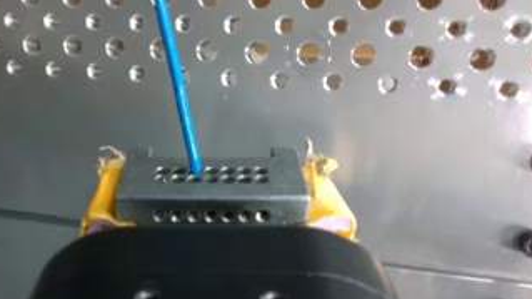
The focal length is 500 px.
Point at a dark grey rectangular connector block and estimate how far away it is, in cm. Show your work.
Position in the image: (249, 191)
Opposite edges: (119, 187), (306, 187)
Span in the image = 306 - 119 = 187 px
Physical span ≈ 4.1 cm
Distance from the camera = focal length * physical span / span in the image = 500 * 4.1 / 187 = 11.0 cm
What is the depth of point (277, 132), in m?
0.20
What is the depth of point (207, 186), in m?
0.11
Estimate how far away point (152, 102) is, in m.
0.21
